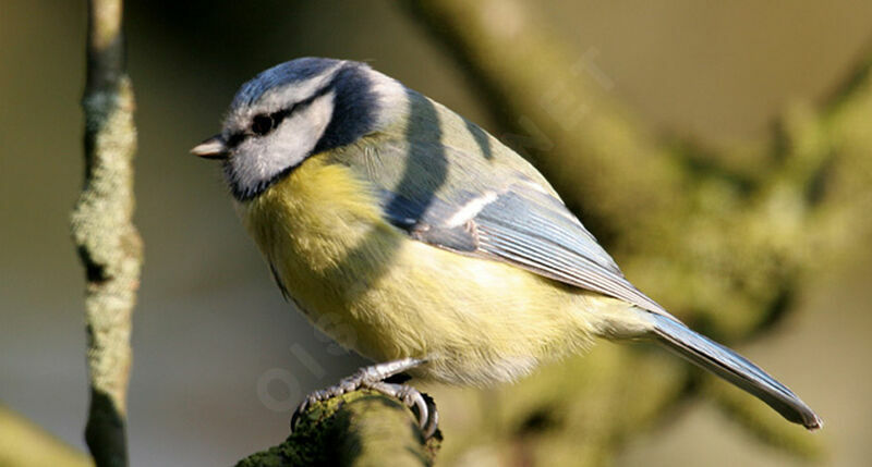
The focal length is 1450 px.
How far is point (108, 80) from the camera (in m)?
0.173
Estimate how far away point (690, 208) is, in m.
0.271
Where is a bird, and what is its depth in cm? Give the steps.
Position in the image: (431, 240)
Edge pixels: (226, 126), (819, 427)
Size in pixels = sqrt((819 - 226)**2 + (427 - 126)**2) = 665 px
Actual size ~ 10.5 cm
Depth = focal length * actual size / size in pixels = 1450 * 10.5 / 665 = 22.9 cm
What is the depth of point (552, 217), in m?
0.240
